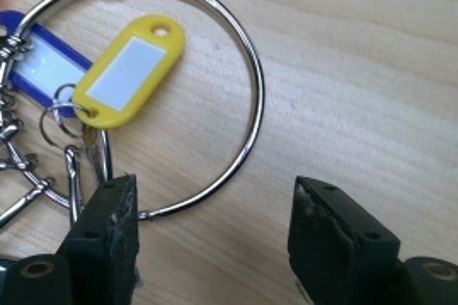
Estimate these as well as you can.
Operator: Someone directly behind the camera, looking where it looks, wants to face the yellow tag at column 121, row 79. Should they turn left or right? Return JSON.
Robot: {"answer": "left"}
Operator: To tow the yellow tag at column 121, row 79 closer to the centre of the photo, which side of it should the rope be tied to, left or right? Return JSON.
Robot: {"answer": "right"}
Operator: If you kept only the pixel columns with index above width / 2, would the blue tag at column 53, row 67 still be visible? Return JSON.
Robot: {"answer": "no"}
